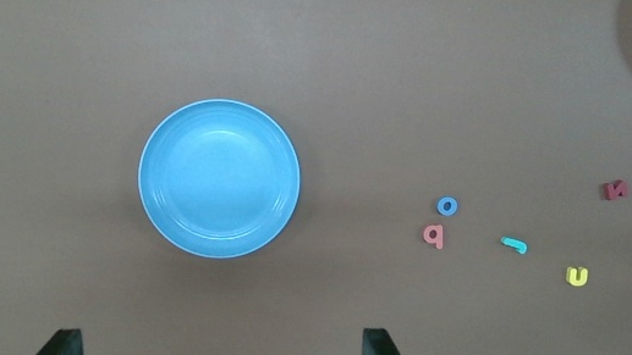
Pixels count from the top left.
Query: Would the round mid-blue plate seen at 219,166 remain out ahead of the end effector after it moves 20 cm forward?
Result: Yep.
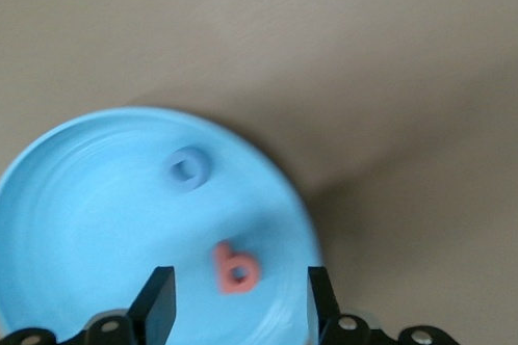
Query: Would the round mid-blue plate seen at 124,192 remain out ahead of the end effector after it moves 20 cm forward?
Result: Nope.
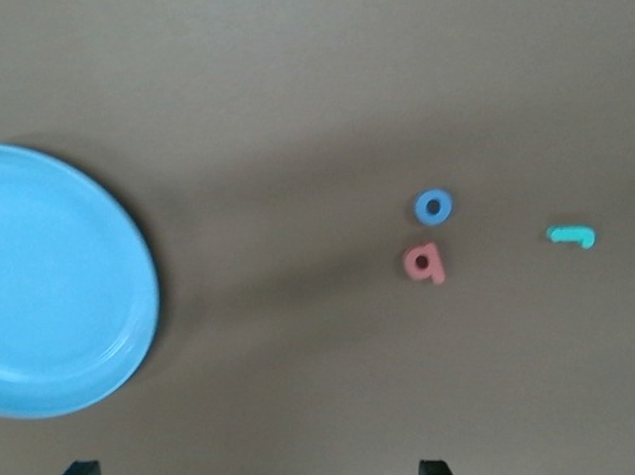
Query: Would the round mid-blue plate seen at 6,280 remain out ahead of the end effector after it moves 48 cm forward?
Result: Nope.
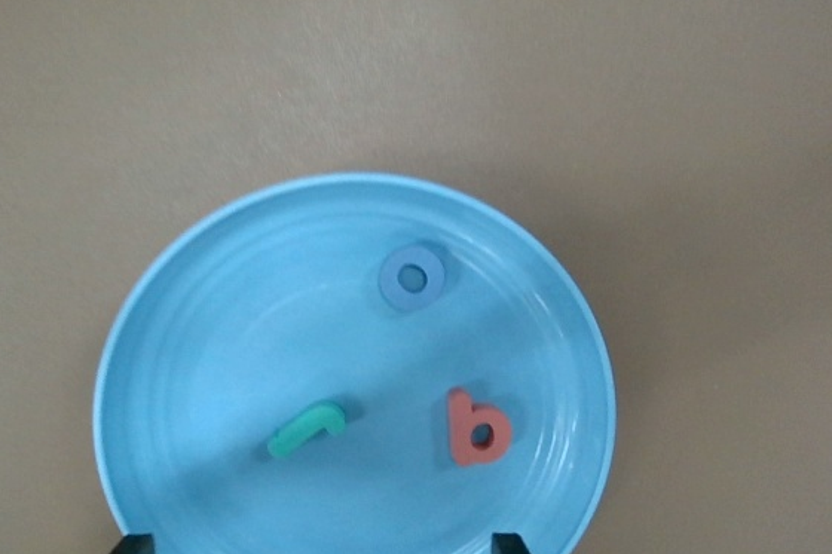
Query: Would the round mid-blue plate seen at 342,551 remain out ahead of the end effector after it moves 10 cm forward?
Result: Nope.
